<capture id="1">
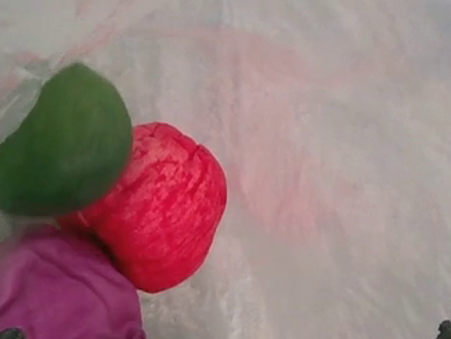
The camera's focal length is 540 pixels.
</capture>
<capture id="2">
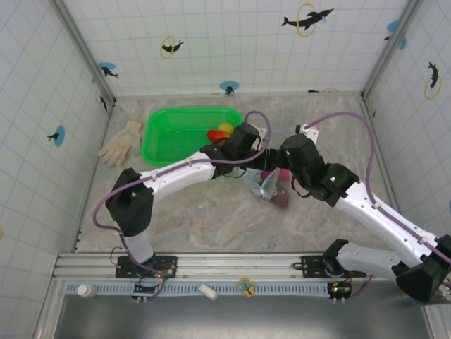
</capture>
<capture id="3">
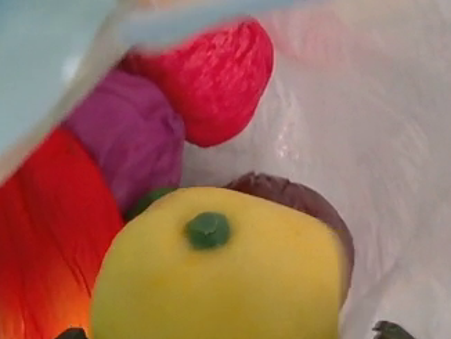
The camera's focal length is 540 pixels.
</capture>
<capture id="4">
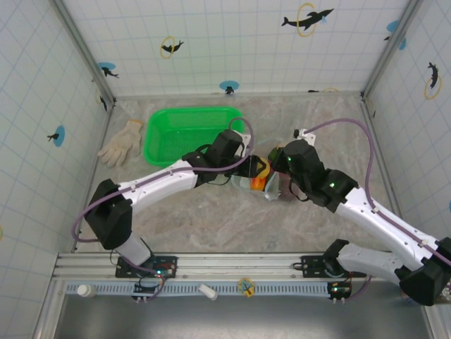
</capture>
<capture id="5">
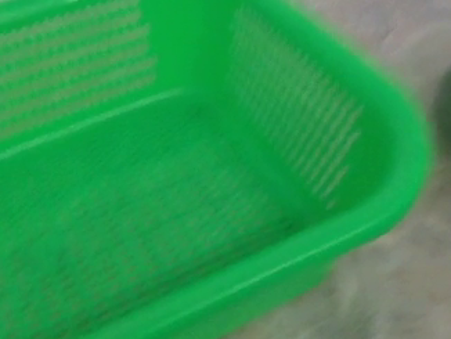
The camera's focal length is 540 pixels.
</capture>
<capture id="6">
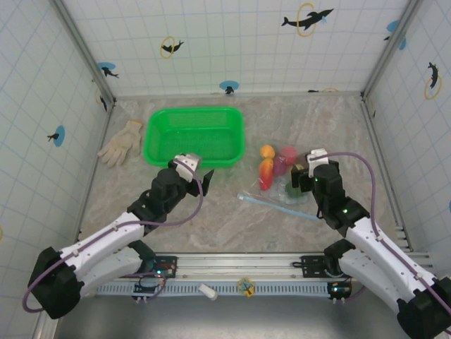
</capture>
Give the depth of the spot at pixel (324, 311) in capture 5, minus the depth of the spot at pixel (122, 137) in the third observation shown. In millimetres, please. 80
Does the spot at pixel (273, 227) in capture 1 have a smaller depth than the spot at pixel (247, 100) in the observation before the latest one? yes
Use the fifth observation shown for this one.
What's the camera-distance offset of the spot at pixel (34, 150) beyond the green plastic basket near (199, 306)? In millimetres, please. 195
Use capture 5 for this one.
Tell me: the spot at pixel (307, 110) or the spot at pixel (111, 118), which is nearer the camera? spot at pixel (307, 110)
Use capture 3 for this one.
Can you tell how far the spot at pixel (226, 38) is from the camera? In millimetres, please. 244
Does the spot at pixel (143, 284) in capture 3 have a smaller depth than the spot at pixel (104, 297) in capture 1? yes
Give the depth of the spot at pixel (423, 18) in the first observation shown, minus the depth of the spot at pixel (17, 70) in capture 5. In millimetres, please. 109
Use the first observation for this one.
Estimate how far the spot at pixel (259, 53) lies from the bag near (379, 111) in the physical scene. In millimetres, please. 111
